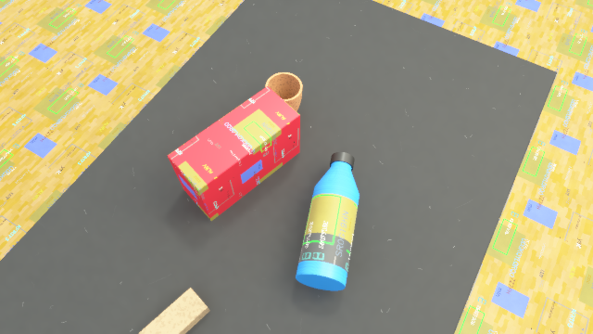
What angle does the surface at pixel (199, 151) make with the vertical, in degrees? roughly 90°
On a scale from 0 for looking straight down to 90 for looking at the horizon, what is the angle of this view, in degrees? roughly 29°
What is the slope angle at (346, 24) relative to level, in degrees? roughly 0°
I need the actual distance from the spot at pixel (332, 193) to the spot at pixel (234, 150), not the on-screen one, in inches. roughly 5 inches
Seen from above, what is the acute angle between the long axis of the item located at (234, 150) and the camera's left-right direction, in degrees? roughly 42°
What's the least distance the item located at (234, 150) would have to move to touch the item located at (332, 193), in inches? roughly 2 inches
